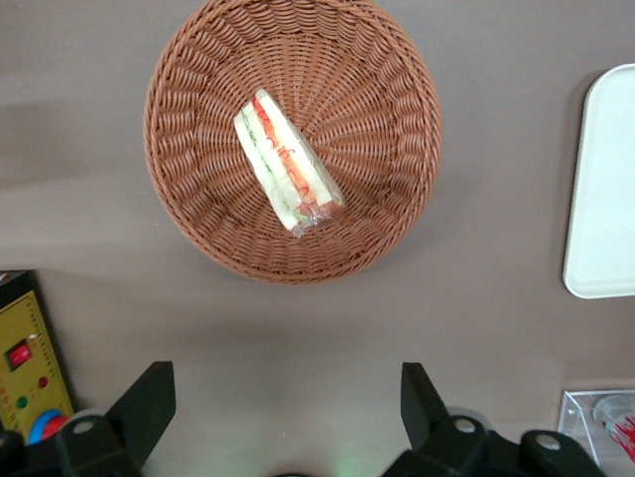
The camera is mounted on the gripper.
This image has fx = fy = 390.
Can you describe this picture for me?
A camera looks down past two black gripper fingers at a grey surface with a wrapped sandwich in a round woven basket, a pale tray, a yellow panel with a red switch, and a clear container at the edge.

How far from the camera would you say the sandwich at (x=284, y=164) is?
Roughly 34.5 centimetres.

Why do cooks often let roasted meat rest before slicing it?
Resting helps the meat keep more of its juices when it is cut.

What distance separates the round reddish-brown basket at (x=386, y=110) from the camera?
Roughly 40.9 centimetres.

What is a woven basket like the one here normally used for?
It is normally used for holding or serving things such as bread, fruit or snacks.

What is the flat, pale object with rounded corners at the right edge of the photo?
It looks like a plain white tray.

